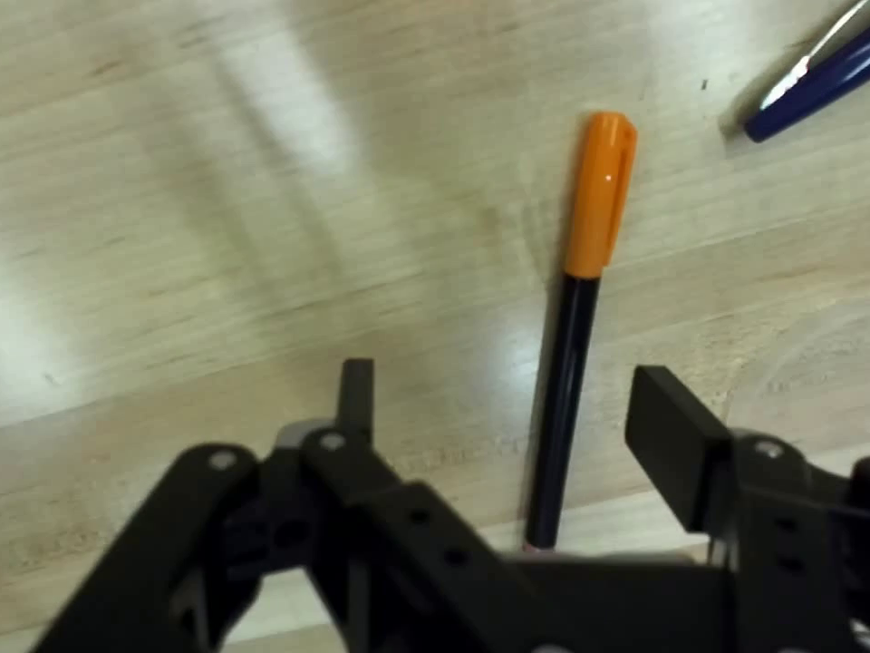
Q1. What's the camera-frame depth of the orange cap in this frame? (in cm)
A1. Approximately 16 centimetres.

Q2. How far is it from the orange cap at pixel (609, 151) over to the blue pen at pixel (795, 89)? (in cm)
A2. Approximately 4 centimetres.

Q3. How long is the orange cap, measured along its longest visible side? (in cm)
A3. Approximately 4 centimetres.

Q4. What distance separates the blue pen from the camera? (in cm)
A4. Approximately 16 centimetres.

